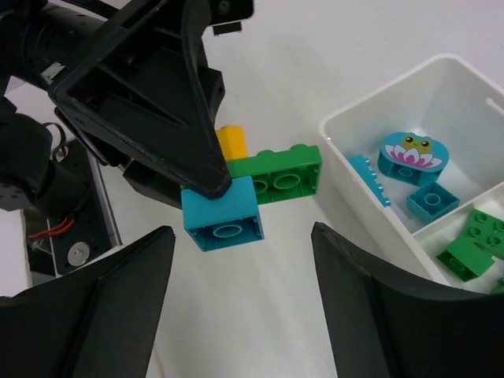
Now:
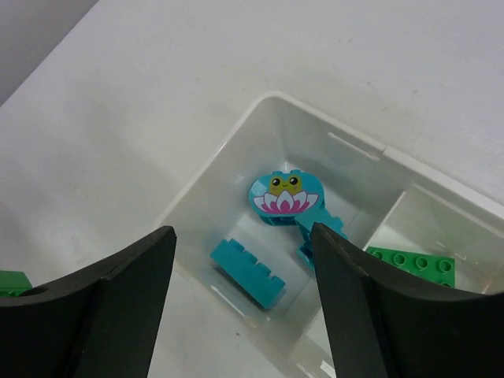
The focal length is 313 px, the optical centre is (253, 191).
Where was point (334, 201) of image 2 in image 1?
[452, 171]
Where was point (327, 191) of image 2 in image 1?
[450, 161]
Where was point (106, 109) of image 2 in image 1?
[274, 44]
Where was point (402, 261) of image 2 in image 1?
[502, 227]
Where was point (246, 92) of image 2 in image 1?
[400, 65]
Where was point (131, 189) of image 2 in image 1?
[277, 108]
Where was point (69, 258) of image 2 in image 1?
hidden
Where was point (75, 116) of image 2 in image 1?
[246, 42]
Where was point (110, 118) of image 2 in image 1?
[275, 52]
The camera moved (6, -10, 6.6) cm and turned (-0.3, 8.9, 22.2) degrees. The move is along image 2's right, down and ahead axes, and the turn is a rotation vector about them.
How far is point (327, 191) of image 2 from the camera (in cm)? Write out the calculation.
Same point in image 1: (450, 161)
Lens distortion: small
Without the rotation = (450, 161) rotated by (0.3, -8.9, -22.2) degrees = (365, 104)
Shift in y = 104 - 191 = -87 px
Pixels from centre = 104 - 191 = -87 px
Depth = (focal length · move down - pixels from centre · move ahead) / shift = (313 · (-10) - (-87) · 6.6) / (-87) = (-3130 - (-574.2)) / (-87) = -2555.8 / (-87) = 29.4 cm
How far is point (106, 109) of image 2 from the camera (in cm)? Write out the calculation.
Same point in image 1: (274, 44)
Lens distortion: small
Without the rotation = (274, 44) rotated by (0.3, -8.9, -22.2) degrees = (168, 52)
Shift in x = 168 - 106 = 62 px
Pixels from centre = 168 - 253 = -85 px
Depth = (focal length · move right - pixels from centre · move ahead) / shift = (313 · 6 - (-85) · 6.6) / 62 = (1878 - (-561)) / 62 = 2439 / 62 = 39.3 cm
